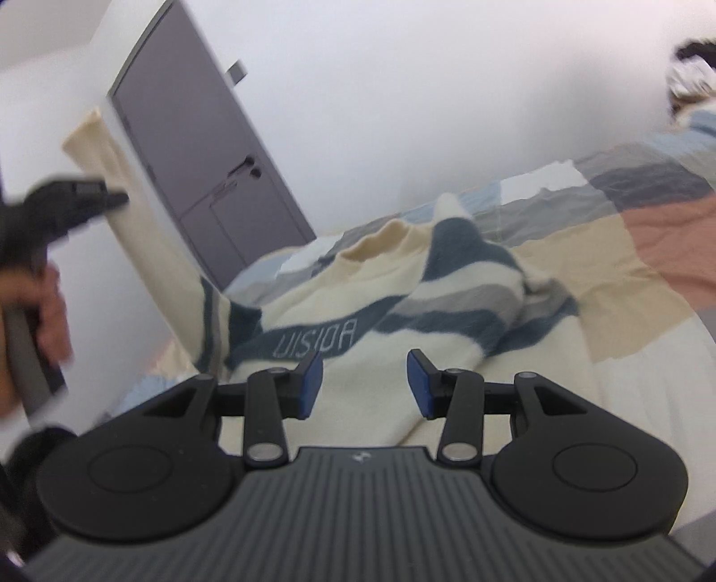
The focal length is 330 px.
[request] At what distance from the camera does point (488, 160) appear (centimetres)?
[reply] 109.1 centimetres.
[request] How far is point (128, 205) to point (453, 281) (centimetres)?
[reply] 36.4 centimetres.
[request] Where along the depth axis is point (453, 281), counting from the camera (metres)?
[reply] 0.375 metres.
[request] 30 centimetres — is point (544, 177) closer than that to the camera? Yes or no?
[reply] No.
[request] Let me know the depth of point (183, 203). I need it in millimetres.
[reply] 1801 millimetres.
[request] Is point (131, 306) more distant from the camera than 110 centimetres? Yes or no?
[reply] Yes.
